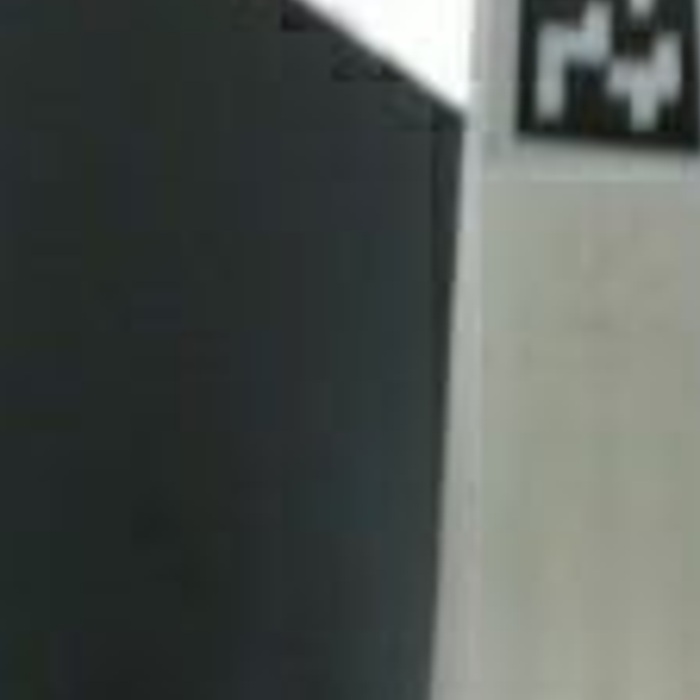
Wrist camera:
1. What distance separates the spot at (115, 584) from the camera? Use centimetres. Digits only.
29.8
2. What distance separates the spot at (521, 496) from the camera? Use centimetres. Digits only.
8.5
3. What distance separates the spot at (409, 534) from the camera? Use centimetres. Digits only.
27.5
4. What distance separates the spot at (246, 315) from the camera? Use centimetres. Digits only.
25.2
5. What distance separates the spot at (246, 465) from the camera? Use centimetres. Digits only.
27.3
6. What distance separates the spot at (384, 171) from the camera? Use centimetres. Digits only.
23.0
